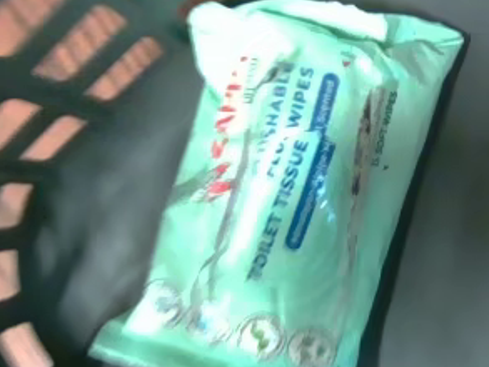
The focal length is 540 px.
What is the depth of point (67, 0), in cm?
13.3
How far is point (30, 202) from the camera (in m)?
0.194
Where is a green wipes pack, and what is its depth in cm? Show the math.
Pixel: (321, 70)
Opposite edges: (181, 168), (393, 230)
Span in the image = √((393 − 181)² + (230 − 168)²) = 221 px
Physical span ≈ 6.7 cm
Distance = focal length × physical span ÷ span in the image = 540 × 6.7 ÷ 221 = 16.4 cm
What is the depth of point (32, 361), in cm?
18.8
